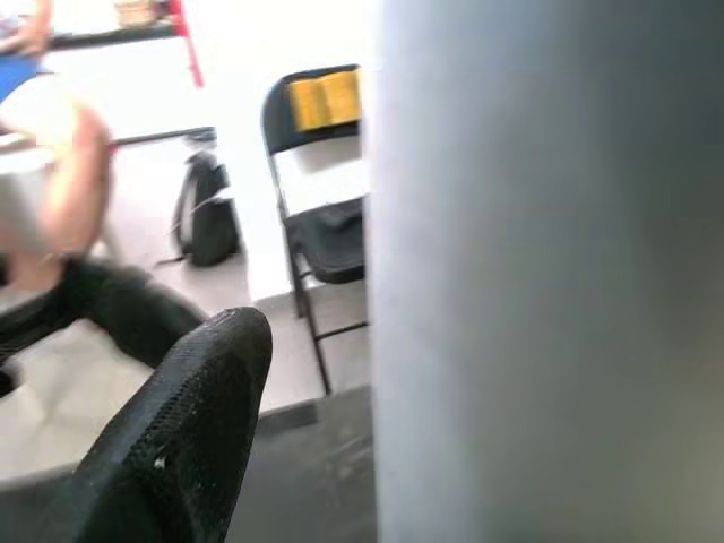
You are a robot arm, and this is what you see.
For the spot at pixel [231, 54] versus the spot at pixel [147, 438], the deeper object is the spot at pixel [231, 54].
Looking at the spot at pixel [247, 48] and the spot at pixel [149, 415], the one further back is the spot at pixel [247, 48].
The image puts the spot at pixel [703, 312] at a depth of 0.082 m.
